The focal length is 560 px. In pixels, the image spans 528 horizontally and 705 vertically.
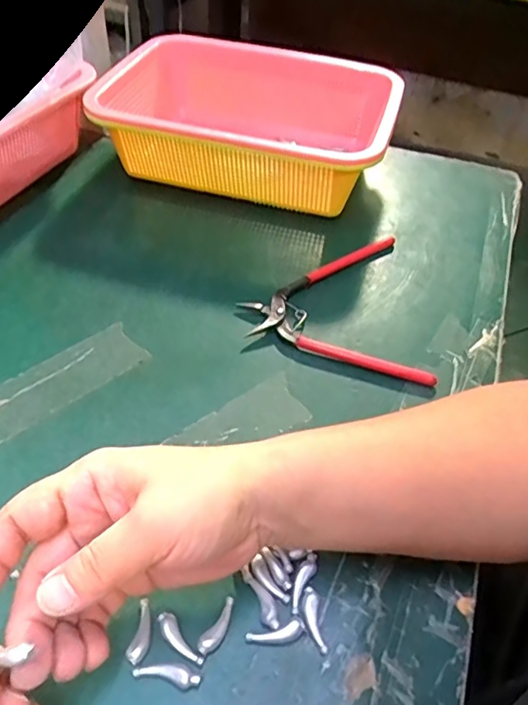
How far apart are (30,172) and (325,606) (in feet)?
1.434

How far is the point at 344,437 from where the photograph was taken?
0.908 feet

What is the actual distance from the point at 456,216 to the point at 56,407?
397mm

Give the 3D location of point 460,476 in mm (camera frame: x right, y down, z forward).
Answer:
(95, 60, 270)

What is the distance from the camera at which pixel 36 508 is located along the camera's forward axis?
231mm

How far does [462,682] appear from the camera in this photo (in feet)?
0.871

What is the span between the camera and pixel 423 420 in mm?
293

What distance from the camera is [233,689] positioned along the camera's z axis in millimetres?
259

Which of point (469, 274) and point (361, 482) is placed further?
point (469, 274)

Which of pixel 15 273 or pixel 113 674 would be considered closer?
pixel 113 674

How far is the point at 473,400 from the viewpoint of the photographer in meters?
0.306

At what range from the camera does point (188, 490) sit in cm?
22.5

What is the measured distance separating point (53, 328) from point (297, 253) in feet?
0.674

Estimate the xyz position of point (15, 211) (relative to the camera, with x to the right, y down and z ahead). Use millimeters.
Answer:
(-223, -127, 501)

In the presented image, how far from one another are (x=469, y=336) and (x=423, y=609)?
21.0cm

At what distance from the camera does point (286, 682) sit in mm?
263

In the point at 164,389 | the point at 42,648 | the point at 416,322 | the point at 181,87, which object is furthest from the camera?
the point at 181,87

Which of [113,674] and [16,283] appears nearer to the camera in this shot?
[113,674]

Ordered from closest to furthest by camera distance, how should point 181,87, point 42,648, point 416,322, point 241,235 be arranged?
1. point 42,648
2. point 416,322
3. point 241,235
4. point 181,87

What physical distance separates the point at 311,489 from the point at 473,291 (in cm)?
27.5

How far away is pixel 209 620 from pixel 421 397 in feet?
0.649

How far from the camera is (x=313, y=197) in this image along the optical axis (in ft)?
1.599

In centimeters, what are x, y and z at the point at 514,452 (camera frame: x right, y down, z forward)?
(12.4, 4.9, 27.5)
